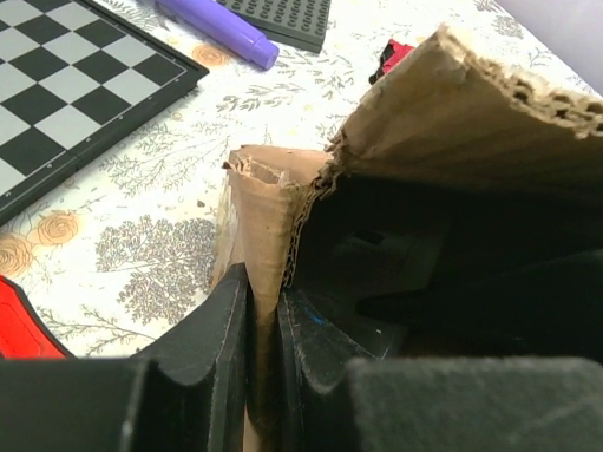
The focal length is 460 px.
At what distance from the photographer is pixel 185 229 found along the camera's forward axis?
1.137 ft

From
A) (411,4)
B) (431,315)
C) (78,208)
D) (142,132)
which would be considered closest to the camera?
(431,315)

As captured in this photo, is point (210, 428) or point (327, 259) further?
point (327, 259)

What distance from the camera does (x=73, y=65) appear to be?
0.39m

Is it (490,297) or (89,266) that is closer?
(490,297)

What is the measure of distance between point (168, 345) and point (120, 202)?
0.29m

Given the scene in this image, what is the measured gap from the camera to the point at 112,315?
0.962 ft

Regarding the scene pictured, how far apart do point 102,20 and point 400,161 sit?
1.372 ft

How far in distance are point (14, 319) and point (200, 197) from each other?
159 mm

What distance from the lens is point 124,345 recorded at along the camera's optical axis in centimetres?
28.5

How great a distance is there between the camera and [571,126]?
0.316 ft

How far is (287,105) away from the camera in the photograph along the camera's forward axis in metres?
0.46

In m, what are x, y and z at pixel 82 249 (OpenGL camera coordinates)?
(-0.154, -0.017, -0.314)

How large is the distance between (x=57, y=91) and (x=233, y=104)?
0.15 meters

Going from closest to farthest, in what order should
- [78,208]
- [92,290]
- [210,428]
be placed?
[210,428], [92,290], [78,208]

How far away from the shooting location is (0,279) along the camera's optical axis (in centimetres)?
27.2

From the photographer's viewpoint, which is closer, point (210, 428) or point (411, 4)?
point (210, 428)

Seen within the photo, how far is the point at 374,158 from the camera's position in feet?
0.40

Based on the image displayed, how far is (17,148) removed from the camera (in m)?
0.32

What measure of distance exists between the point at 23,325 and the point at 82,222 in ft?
0.30

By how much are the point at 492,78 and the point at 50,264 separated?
30.1 cm

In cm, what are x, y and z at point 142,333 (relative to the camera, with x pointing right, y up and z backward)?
(-10.3, -7.0, -29.3)

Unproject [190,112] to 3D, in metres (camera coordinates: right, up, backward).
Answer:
(-0.102, 0.104, -0.420)
